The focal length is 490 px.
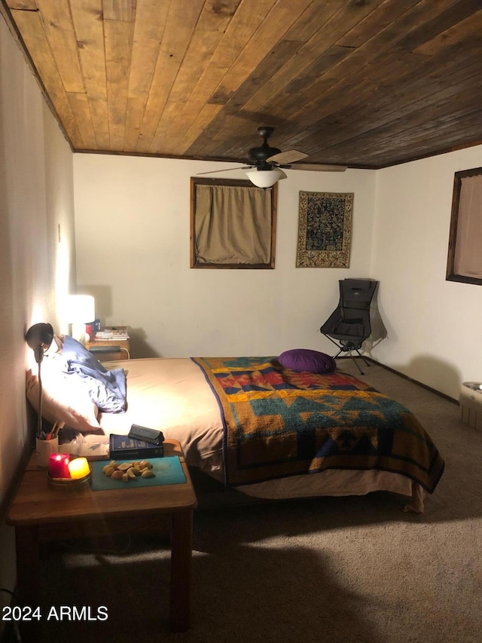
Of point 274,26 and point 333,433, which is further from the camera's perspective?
point 333,433

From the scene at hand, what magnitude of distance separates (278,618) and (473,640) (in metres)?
0.75

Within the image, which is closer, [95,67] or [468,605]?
[468,605]

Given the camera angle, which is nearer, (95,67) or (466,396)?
(95,67)

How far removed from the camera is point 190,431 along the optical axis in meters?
2.57

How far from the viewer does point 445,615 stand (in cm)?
202

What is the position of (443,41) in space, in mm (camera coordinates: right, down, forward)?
(907, -1248, 2191)

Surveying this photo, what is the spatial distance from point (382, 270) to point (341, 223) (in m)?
0.74

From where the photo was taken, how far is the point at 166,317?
18.2 feet

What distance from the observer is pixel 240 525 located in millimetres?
2600

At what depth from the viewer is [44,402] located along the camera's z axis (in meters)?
2.31

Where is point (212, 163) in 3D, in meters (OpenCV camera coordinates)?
(-0.31, -1.74, 5.41)

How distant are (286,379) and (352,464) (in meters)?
0.85

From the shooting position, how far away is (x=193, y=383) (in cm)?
322

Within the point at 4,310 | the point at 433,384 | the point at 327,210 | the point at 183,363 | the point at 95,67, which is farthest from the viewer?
the point at 327,210

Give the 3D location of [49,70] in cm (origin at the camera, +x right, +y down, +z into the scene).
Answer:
(-104, -135, 265)

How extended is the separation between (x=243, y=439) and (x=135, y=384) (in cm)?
99

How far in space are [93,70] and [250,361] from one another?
223 centimetres

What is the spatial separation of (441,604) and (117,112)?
3.53 metres

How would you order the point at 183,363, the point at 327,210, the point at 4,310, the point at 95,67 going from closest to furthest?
the point at 4,310
the point at 95,67
the point at 183,363
the point at 327,210

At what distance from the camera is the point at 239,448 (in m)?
2.55

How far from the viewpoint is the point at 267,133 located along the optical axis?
382 centimetres

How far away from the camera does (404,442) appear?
2713 millimetres
